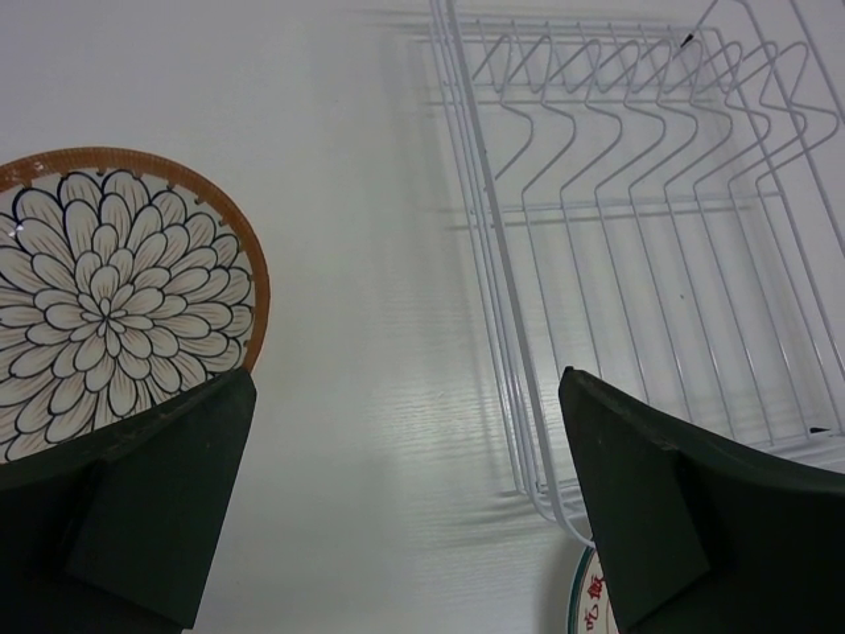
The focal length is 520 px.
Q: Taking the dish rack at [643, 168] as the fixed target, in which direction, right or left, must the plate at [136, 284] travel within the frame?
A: right
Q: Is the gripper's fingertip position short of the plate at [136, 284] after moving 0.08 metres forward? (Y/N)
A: Y
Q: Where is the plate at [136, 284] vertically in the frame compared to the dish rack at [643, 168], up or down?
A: down
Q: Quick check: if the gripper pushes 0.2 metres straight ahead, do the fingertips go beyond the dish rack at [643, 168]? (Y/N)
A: N
